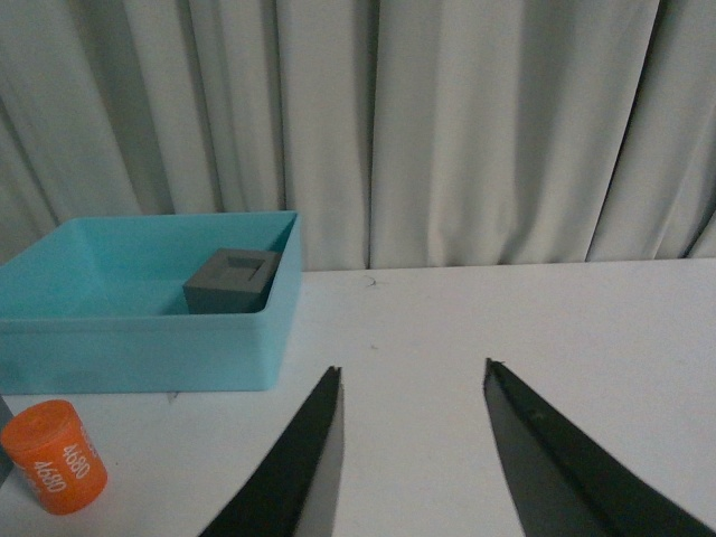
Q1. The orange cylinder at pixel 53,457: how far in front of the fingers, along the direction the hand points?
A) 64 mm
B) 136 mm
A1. B

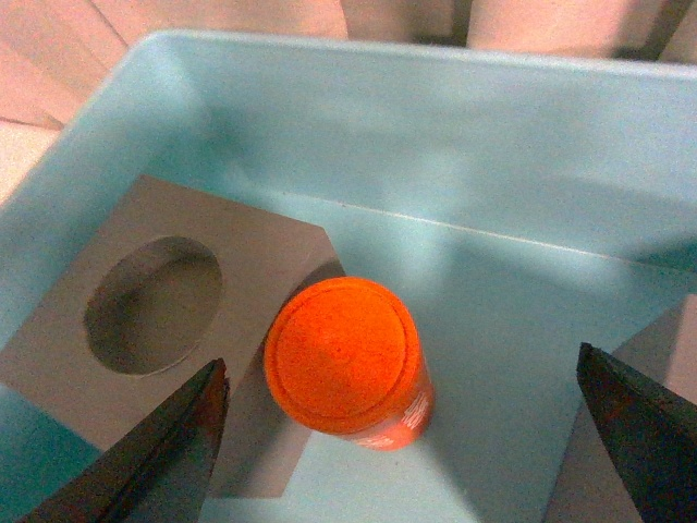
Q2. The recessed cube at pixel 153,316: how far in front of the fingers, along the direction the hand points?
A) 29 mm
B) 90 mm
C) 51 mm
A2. C

